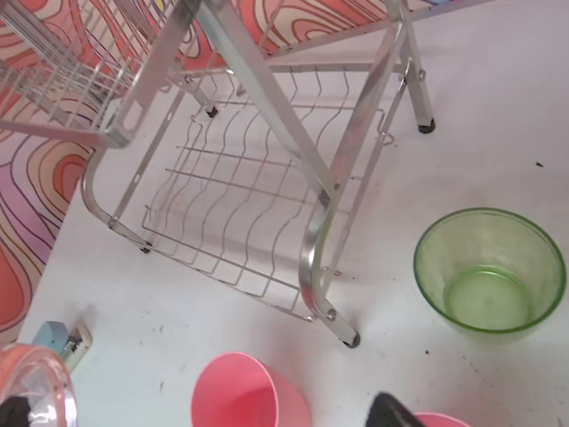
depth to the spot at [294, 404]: 35.2 centimeters
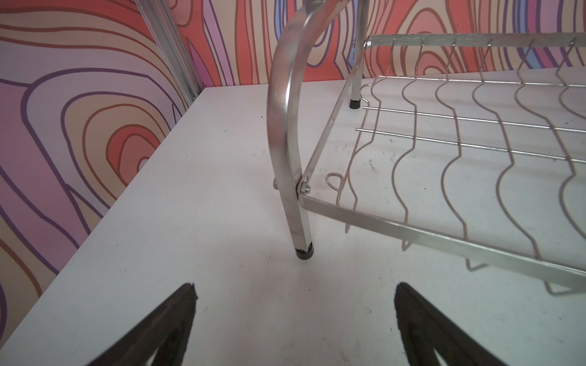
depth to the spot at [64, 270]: 20.3 centimeters
